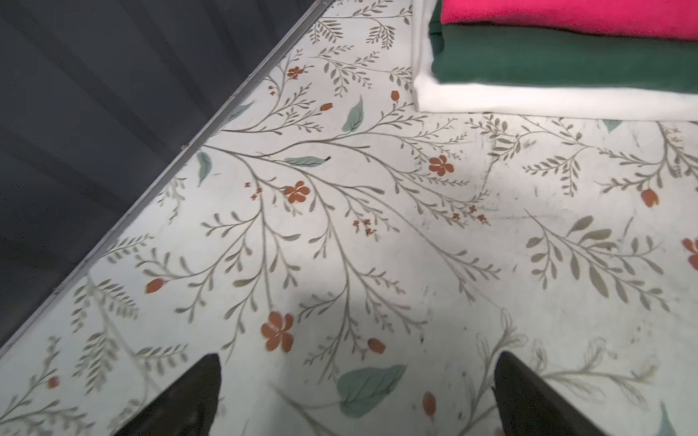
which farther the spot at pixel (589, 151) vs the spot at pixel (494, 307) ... the spot at pixel (589, 151)
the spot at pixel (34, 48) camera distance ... 6.5 in
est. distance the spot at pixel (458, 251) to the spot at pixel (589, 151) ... 3.9 in
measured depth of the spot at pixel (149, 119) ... 9.2 in
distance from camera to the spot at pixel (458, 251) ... 5.7 in
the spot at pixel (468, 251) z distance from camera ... 5.7 in
